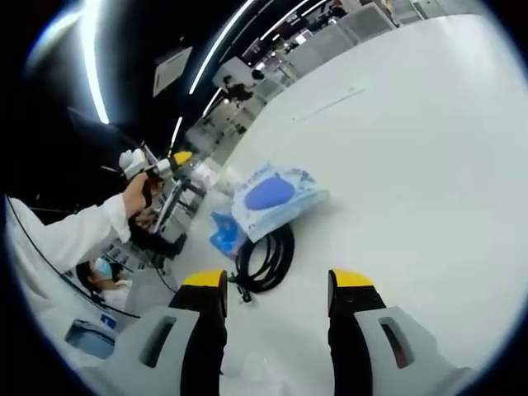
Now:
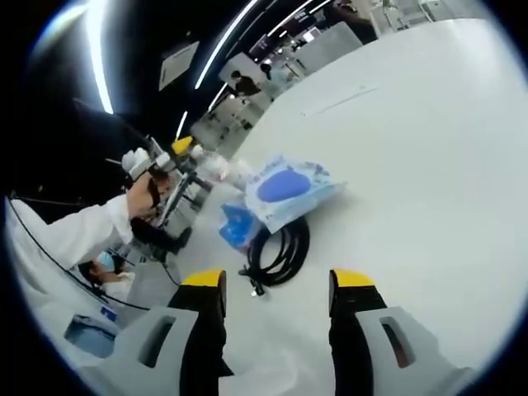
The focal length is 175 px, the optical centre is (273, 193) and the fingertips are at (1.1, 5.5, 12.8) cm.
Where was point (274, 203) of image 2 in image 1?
[259, 211]
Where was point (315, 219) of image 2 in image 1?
[300, 226]
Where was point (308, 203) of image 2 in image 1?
[290, 212]
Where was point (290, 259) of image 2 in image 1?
[275, 267]
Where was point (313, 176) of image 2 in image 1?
[298, 183]
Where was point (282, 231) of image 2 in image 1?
[268, 238]
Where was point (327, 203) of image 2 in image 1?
[311, 211]
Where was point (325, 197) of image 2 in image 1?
[307, 206]
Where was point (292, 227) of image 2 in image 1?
[277, 234]
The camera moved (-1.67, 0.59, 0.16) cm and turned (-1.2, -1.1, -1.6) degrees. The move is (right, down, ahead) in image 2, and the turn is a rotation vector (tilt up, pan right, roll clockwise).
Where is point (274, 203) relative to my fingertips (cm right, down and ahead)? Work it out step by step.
Same point in image 1: (259, 211)
Lens distortion: small
With the camera's turn undone = (259, 211) rotated by (1.2, 1.1, 1.6) degrees = (262, 207)
Shift in x = 262 - 274 = -12 px
Pixels from centre = 262 - 273 = -11 px
Depth = (focal length * move right - pixels from centre * move ahead) / shift = (175 * (-1.67) - (-11) * 0.16) / (-12) = (-292.25 - (-1.76)) / (-12) = -290.49 / (-12) = 24.2 cm
Right of the camera = (x - centre x) * depth / focal length = (274 - 273) * 24.2 / 175 = 0.1 cm
Down from the camera = (y - centre y) * depth / focal length = (203 - 193) * 24.2 / 175 = 1.4 cm
From the fingertips = (right, down, depth) - fingertips = (0.1, 1.4, 24.2) - (1.1, 5.5, 12.8) = (-1.0, -4.1, 11.4) cm
Would closing now pinch that exact spot? no
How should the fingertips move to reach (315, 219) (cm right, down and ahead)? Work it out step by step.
Same point in image 1: (300, 226)
Lens distortion: small
With the camera's turn undone = (300, 226) rotated by (1.2, 1.1, 1.6) degrees = (302, 223)
Shift in x = 302 - 315 = -13 px
Pixels from centre = 302 - 273 = 29 px
Depth = (focal length * move right - pixels from centre * move ahead) / shift = (175 * (-1.67) - 29 * 0.16) / (-13) = (-292.25 - 4.64) / (-13) = -296.89 / (-13) = 22.8 cm
Right of the camera ~ 5.7 cm
Down from the camera ~ 3.6 cm
From the fingertips = (right, down, depth) - fingertips = (5.7, 3.6, 22.8) - (1.1, 5.5, 12.8) = (4.6, -1.9, 10.0) cm
Would closing now pinch that exact spot? no
